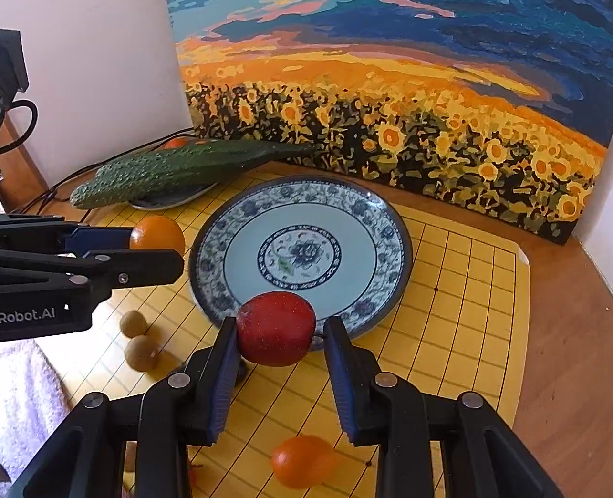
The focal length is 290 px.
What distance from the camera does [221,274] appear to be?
0.744 ft

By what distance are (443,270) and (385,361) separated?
92 millimetres

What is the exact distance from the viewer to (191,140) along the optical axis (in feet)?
1.210

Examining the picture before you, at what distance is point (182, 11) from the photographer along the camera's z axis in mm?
243

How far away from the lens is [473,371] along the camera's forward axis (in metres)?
0.164

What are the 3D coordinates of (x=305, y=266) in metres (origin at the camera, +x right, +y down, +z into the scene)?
(-0.001, 0.014, 0.230)

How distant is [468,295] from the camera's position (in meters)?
0.203

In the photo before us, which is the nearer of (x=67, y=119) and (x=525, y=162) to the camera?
(x=525, y=162)

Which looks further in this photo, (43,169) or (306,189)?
(43,169)

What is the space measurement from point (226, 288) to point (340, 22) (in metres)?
0.251

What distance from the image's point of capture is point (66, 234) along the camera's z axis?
12.7 cm

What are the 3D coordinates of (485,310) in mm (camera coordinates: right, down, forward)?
(138, 46, 192)

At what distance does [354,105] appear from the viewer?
257 millimetres

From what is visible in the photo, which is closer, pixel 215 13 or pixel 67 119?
pixel 215 13

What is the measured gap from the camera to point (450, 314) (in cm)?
19.4

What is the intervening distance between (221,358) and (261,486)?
11.6 cm

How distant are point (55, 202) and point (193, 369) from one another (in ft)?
1.698

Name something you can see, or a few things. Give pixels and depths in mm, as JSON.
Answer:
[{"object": "orange", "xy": [158, 234], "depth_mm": 149}, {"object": "red fruit", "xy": [275, 327], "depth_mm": 103}]
